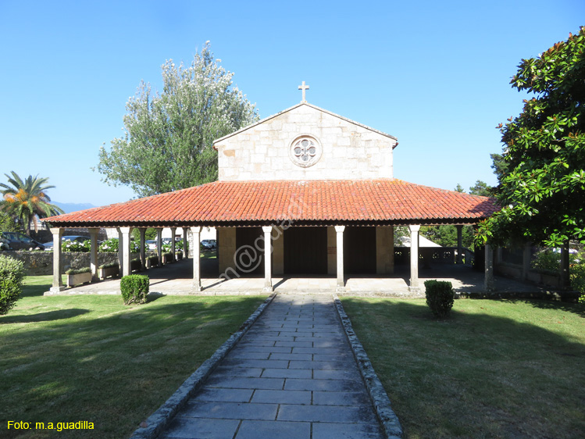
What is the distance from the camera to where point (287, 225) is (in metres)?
14.7

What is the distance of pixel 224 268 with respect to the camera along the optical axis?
18.9 metres

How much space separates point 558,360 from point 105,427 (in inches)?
309

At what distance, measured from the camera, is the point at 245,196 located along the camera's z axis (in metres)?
17.1

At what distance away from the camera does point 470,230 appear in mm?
40856

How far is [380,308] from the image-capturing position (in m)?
11.8

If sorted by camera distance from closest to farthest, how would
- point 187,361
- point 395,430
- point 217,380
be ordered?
point 395,430 < point 217,380 < point 187,361

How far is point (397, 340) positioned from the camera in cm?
826

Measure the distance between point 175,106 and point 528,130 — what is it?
25.4 m

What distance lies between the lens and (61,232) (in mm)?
16072

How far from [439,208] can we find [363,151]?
17.9ft

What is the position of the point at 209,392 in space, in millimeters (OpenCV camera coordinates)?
(-1173, 2449, 5212)

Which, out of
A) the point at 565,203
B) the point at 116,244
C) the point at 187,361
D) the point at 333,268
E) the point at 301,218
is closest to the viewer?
the point at 187,361

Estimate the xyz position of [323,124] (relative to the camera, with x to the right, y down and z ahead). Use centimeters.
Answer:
(161, -489, 1897)

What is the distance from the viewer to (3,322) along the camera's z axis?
1056cm

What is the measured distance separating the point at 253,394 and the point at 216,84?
30.4 meters

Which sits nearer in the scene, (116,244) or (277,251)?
(277,251)

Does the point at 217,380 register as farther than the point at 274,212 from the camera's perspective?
No

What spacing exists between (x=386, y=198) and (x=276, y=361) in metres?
11.2

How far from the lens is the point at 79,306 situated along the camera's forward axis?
12.8m

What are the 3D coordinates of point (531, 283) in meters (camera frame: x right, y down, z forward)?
(10.53, 2.84, 16.21)

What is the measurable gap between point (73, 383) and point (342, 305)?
326 inches

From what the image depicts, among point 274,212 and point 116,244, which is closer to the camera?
point 274,212
